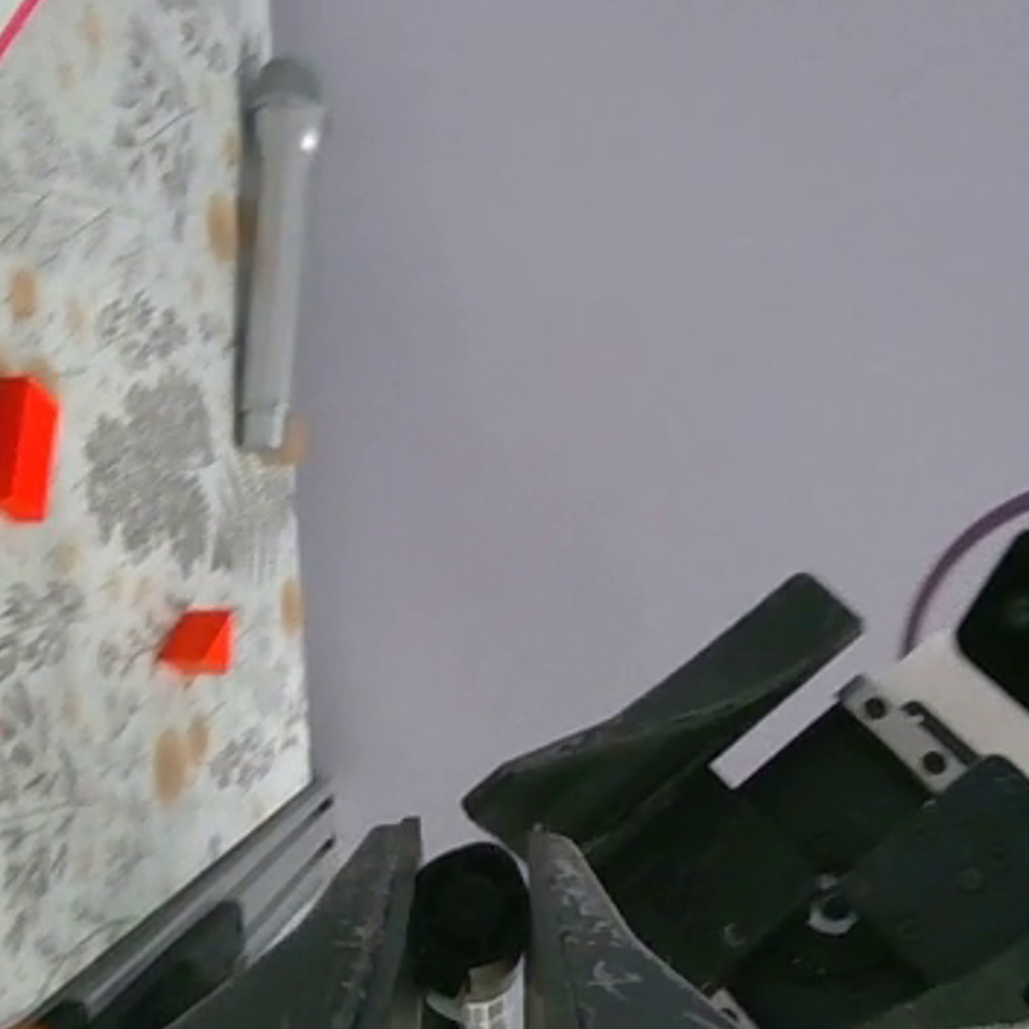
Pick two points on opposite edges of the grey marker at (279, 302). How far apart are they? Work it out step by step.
Real span ~ 22.9 cm
Edges: (275, 449), (287, 61)
Span in pixels = sqrt((287 - 275)**2 + (449 - 61)**2) = 388 px
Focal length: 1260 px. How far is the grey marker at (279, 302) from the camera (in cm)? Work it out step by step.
Distance from the camera = focal length * real span / span in pixels = 1260 * 22.9 / 388 = 74.4 cm
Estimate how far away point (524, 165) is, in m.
0.808
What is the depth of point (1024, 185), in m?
0.770
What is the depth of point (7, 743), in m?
0.482
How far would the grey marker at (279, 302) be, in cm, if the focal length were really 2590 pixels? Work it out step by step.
Distance from the camera = focal length * real span / span in pixels = 2590 * 22.9 / 388 = 152.9 cm
